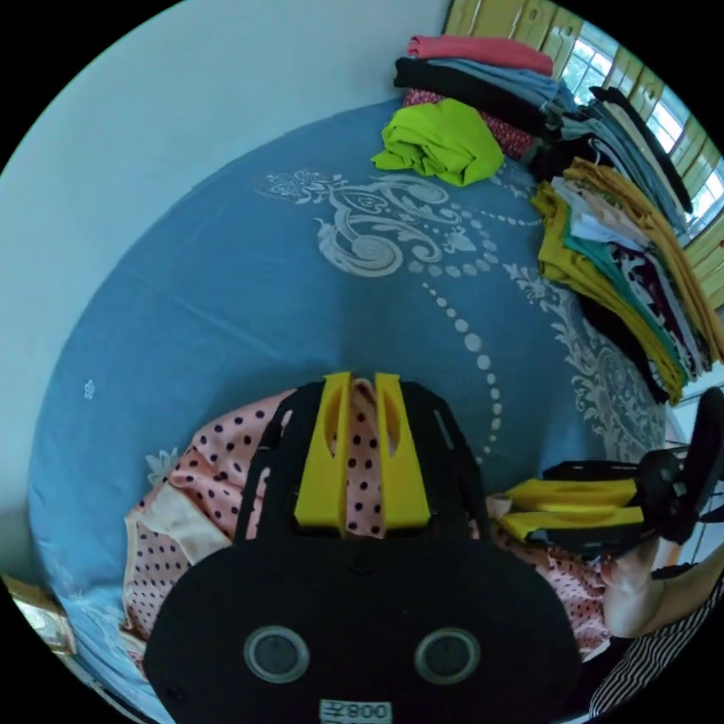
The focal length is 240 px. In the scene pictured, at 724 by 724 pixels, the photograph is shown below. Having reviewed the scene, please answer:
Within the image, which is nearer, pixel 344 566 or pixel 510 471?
pixel 344 566

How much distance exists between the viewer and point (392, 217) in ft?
0.832

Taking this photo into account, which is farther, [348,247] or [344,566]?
[348,247]

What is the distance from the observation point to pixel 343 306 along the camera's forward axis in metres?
0.204

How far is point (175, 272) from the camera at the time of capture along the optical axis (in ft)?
0.653

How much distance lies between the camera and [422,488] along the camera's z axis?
0.066m

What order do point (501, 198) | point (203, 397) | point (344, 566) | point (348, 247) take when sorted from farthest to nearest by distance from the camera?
point (501, 198) → point (348, 247) → point (203, 397) → point (344, 566)

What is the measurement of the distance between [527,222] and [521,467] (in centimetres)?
38.5

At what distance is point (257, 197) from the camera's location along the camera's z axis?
24.5cm

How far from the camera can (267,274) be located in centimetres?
20.7

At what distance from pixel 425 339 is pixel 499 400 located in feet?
0.290

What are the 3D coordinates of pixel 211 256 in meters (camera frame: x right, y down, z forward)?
(-0.158, -0.115, 0.209)

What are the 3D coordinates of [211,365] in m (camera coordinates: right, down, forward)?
(-0.124, 0.001, 0.173)

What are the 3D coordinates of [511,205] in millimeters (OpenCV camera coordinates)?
(259, -281, 317)

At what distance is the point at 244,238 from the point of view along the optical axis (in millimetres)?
220

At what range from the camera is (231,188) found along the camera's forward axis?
0.822 feet

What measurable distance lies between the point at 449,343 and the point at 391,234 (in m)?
0.138

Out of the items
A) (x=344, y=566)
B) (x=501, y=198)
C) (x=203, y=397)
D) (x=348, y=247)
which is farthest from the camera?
(x=501, y=198)

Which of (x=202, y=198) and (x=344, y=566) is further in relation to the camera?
(x=202, y=198)

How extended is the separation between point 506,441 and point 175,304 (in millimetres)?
338

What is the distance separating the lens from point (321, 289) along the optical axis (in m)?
0.208

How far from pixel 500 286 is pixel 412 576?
284 millimetres

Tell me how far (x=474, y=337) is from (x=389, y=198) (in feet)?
0.682
